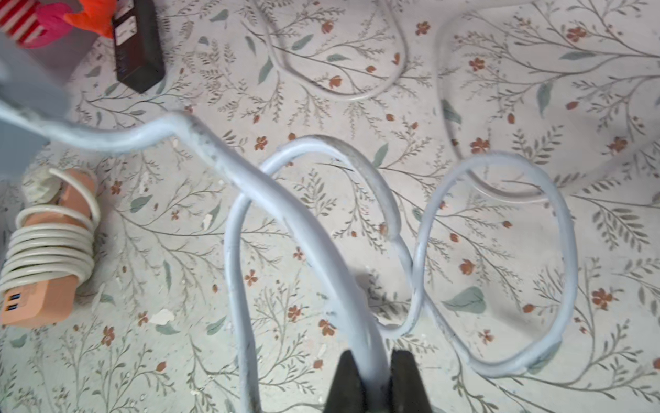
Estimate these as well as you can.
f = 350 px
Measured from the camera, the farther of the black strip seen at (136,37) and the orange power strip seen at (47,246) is the black strip.
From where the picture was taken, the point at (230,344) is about 0.36 metres away.
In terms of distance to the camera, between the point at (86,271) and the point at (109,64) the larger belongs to the point at (109,64).
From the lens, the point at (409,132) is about 0.33 metres away.
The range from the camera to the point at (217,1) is 0.50 metres.
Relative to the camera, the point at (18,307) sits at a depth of 0.41 metres.
